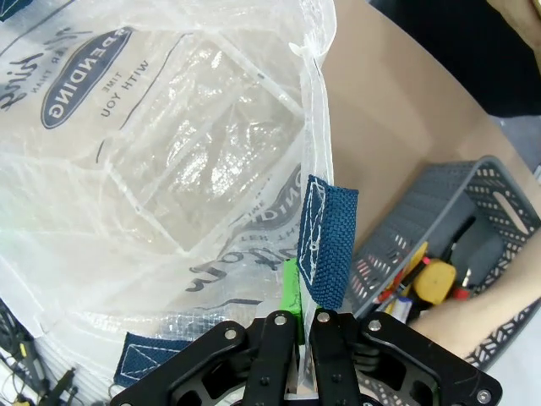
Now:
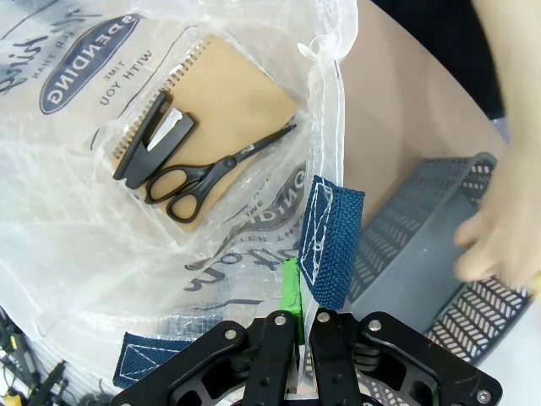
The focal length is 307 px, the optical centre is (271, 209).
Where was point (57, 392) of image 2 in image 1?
[66, 398]
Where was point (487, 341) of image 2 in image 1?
[495, 345]
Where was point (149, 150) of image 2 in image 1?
moved
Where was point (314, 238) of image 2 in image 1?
moved
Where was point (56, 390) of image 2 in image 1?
[65, 397]
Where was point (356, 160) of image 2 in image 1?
[361, 166]
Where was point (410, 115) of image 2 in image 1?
[415, 120]
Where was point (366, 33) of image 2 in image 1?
[369, 39]
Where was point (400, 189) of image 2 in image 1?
[406, 195]
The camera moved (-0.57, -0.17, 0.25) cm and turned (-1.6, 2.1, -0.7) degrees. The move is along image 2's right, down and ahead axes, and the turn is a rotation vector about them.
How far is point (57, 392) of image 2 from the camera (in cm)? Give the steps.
In image 1: (66, 398)
Lens distortion: too large to triangulate
Estimated depth: about 57.9 cm
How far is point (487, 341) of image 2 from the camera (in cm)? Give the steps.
In image 1: (495, 345)
Lens distortion: too large to triangulate
Estimated depth: about 32.7 cm
